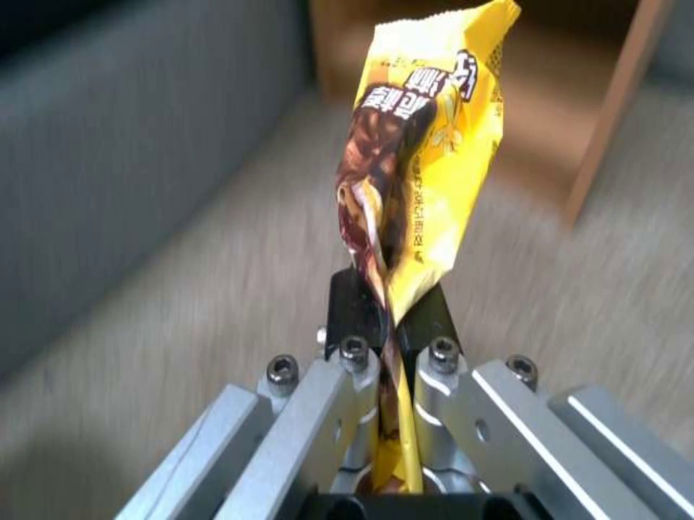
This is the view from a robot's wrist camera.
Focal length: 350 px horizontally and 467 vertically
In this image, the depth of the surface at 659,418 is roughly 277 mm.
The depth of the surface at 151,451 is 307 mm.
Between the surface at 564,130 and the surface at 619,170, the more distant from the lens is the surface at 619,170.
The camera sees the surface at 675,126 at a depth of 452 mm.
